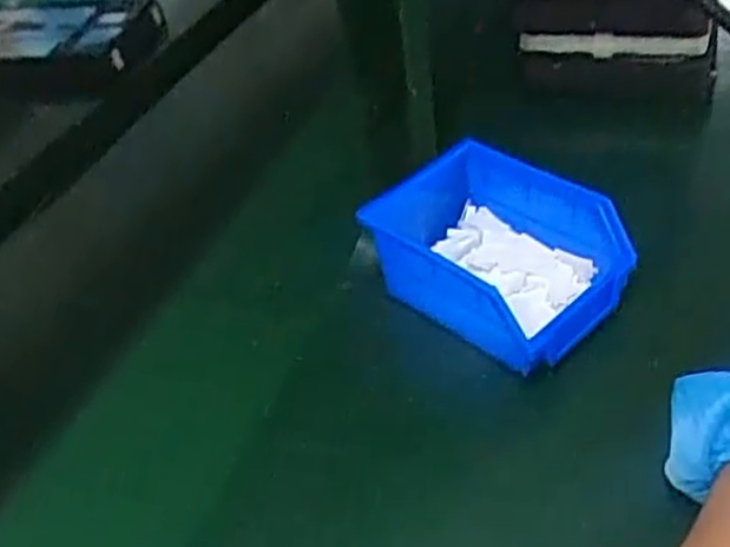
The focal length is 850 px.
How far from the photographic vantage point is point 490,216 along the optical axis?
1.865ft

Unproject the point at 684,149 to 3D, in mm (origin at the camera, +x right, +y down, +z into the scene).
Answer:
(280, -109, 728)

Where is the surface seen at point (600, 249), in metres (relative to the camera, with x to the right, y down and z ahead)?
(0.143, -0.015, 0.508)

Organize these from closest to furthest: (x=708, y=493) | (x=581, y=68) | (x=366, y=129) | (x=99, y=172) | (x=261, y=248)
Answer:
(x=708, y=493), (x=581, y=68), (x=99, y=172), (x=366, y=129), (x=261, y=248)

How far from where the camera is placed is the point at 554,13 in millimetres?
658

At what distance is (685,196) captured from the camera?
760 millimetres

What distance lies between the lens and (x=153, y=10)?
97.9 centimetres

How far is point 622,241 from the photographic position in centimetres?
49.8

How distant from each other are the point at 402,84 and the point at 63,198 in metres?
0.330

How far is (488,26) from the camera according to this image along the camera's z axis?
2.286ft

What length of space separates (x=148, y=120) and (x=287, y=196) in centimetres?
26.2

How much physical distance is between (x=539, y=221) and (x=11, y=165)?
0.747 metres

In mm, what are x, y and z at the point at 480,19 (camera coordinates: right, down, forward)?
(93, -204, 674)

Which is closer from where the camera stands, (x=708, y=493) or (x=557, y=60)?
(x=708, y=493)

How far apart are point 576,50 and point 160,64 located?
18.03 inches

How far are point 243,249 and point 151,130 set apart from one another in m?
0.291

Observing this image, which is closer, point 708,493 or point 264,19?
point 708,493

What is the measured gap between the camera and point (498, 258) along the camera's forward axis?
0.546m

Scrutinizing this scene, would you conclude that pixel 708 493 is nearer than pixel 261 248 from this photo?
Yes

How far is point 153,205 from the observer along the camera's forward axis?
81.0 centimetres

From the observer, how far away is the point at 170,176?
78.8cm

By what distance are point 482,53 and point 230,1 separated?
371mm

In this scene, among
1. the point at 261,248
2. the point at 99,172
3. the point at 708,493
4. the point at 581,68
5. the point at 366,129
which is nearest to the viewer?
the point at 708,493
